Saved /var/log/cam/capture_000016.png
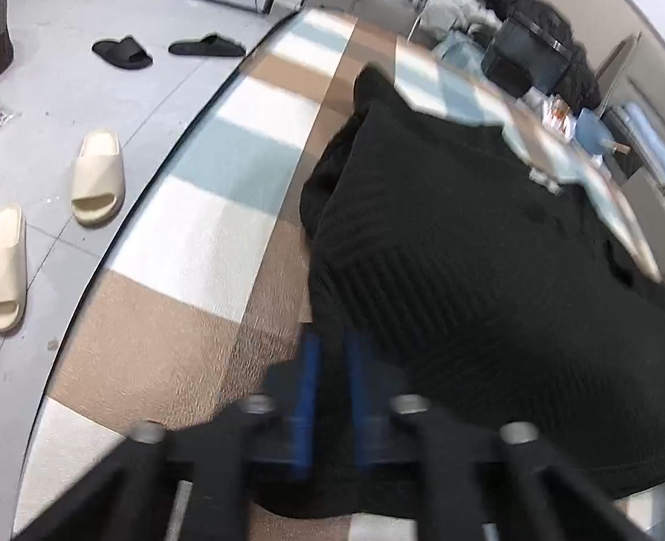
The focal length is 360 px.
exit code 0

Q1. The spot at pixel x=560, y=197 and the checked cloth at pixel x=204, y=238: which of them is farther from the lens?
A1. Of the spot at pixel x=560, y=197 and the checked cloth at pixel x=204, y=238, the more distant from the viewpoint is the spot at pixel x=560, y=197.

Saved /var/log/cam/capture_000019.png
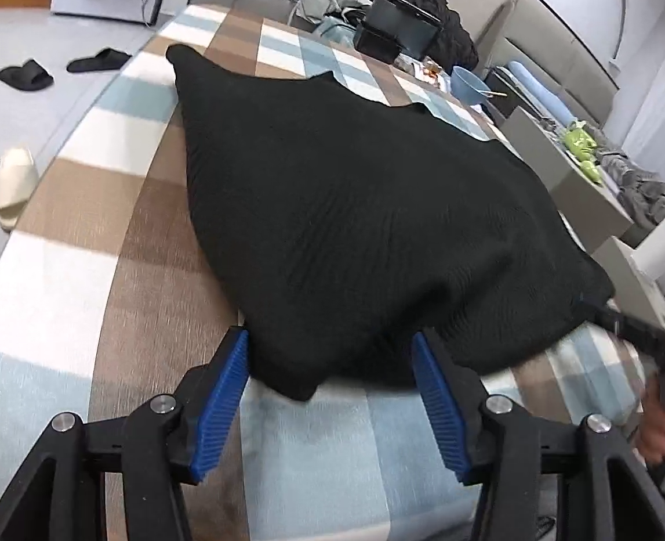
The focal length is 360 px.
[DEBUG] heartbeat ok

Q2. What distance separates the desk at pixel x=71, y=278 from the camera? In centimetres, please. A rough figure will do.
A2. The z-distance from the camera to the desk at pixel x=71, y=278 is 14 centimetres.

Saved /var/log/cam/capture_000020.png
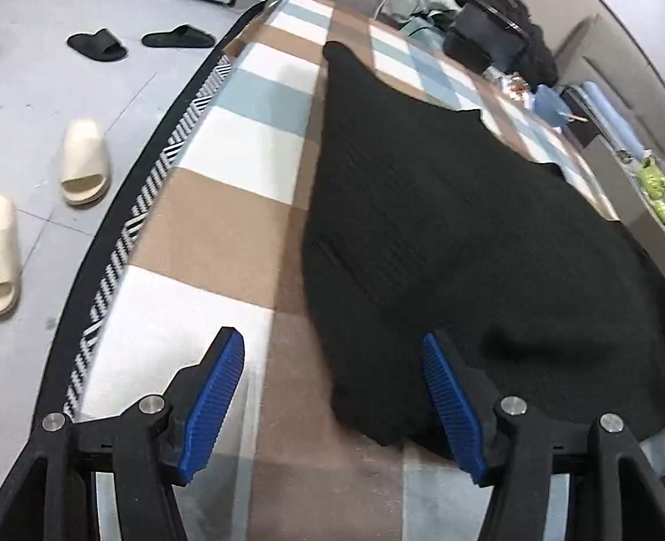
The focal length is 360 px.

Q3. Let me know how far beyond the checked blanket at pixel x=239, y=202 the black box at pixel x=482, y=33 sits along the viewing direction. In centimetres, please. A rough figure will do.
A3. The difference in camera distance, the black box at pixel x=482, y=33 minus the checked blanket at pixel x=239, y=202, is 81 centimetres.

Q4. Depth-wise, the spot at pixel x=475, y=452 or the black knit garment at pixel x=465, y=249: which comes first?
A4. Checking the spot at pixel x=475, y=452 against the black knit garment at pixel x=465, y=249, the one with less depth is the spot at pixel x=475, y=452.

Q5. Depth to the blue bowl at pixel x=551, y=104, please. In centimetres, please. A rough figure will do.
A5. Relative to the camera, the blue bowl at pixel x=551, y=104 sits at a depth of 98 centimetres.

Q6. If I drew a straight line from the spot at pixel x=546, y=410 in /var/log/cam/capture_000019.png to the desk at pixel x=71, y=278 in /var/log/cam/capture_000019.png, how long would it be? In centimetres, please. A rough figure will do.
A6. The straight-line distance between the spot at pixel x=546, y=410 in /var/log/cam/capture_000019.png and the desk at pixel x=71, y=278 in /var/log/cam/capture_000019.png is 33 centimetres.

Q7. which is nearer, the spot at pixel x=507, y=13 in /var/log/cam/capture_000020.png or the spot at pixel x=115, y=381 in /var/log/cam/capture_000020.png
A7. Of the spot at pixel x=507, y=13 in /var/log/cam/capture_000020.png and the spot at pixel x=115, y=381 in /var/log/cam/capture_000020.png, the shallower in depth is the spot at pixel x=115, y=381 in /var/log/cam/capture_000020.png.

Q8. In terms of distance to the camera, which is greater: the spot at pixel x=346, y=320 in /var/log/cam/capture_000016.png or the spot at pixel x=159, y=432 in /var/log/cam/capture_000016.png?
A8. Between the spot at pixel x=346, y=320 in /var/log/cam/capture_000016.png and the spot at pixel x=159, y=432 in /var/log/cam/capture_000016.png, the one lying at greater depth is the spot at pixel x=346, y=320 in /var/log/cam/capture_000016.png.

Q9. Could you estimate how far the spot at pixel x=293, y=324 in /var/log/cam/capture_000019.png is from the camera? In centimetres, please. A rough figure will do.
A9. Seen from the camera, the spot at pixel x=293, y=324 in /var/log/cam/capture_000019.png lies at a depth of 16 centimetres.

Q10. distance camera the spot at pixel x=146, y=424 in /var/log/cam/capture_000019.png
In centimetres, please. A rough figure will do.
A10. The spot at pixel x=146, y=424 in /var/log/cam/capture_000019.png is at a depth of 7 centimetres.

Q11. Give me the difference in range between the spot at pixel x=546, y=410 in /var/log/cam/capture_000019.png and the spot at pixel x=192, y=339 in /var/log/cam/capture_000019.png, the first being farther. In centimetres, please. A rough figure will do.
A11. From the viewpoint, the spot at pixel x=546, y=410 in /var/log/cam/capture_000019.png is farther than the spot at pixel x=192, y=339 in /var/log/cam/capture_000019.png by approximately 7 centimetres.

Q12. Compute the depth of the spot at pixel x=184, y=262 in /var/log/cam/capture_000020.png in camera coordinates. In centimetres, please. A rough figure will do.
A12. The depth at the spot at pixel x=184, y=262 in /var/log/cam/capture_000020.png is 15 centimetres.

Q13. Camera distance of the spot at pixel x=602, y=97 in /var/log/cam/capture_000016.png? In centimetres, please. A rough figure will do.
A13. The spot at pixel x=602, y=97 in /var/log/cam/capture_000016.png appears at a camera distance of 211 centimetres.

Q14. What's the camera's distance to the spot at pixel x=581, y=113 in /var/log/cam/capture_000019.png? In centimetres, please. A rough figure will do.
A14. The camera sees the spot at pixel x=581, y=113 in /var/log/cam/capture_000019.png at a depth of 293 centimetres.

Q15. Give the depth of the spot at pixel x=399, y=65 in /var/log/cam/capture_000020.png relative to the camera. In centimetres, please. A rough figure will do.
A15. The spot at pixel x=399, y=65 in /var/log/cam/capture_000020.png has a depth from the camera of 40 centimetres.

